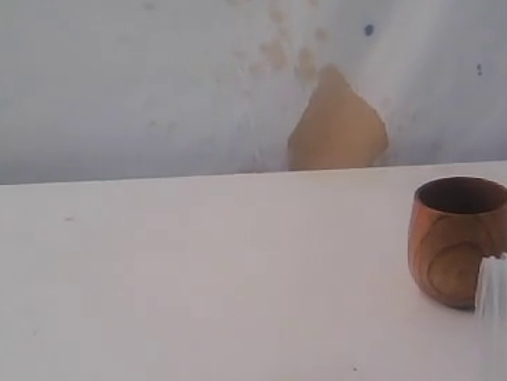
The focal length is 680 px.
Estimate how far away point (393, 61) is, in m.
0.600
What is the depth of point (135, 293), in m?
0.453
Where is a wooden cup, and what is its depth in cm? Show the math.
Location: (480, 203)
Edge pixels: (461, 177), (461, 308)
Size in the image = 308 − 177 = 131 px
Actual size ≈ 8.6 cm
Depth = focal length × actual size / size in the image = 680 × 8.6 / 131 = 44.6 cm
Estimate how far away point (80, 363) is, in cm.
38.6
